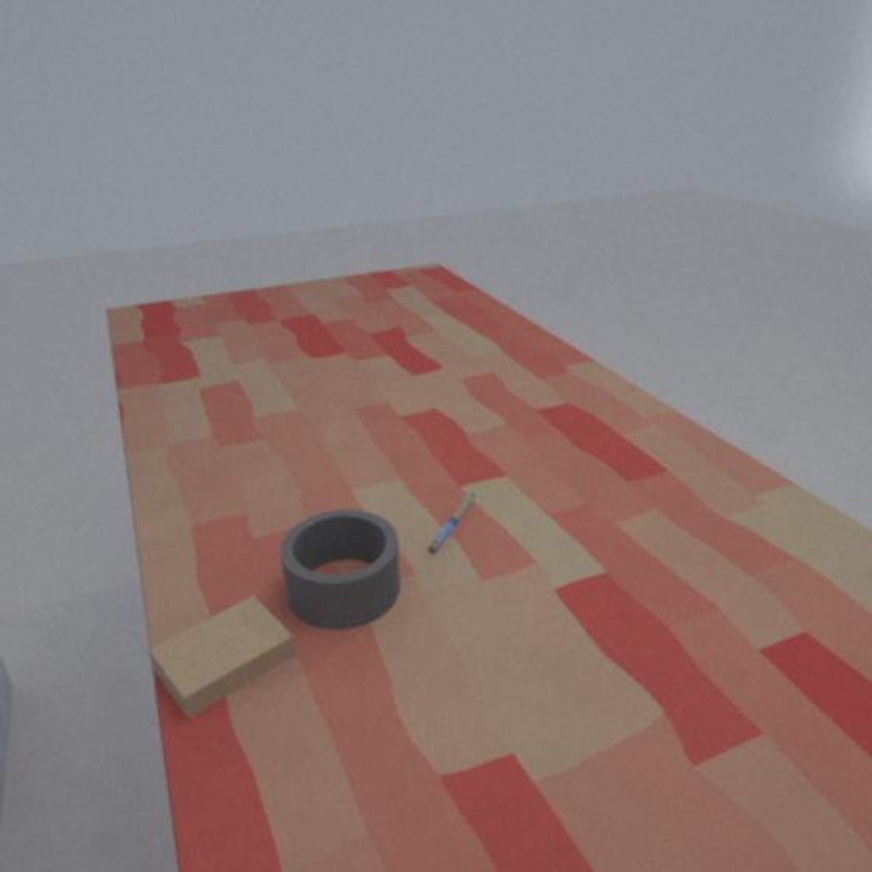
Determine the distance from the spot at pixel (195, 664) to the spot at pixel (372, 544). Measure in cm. 17
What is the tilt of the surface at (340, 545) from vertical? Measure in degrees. 0
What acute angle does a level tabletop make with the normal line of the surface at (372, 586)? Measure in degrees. 0
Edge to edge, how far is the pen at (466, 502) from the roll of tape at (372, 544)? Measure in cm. 4
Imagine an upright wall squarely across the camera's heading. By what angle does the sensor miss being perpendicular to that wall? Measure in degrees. 60
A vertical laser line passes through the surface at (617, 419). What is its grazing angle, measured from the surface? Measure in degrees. 90
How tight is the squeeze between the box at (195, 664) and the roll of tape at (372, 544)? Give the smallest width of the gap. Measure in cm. 2
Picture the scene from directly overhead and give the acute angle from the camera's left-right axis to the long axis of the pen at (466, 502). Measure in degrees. 65
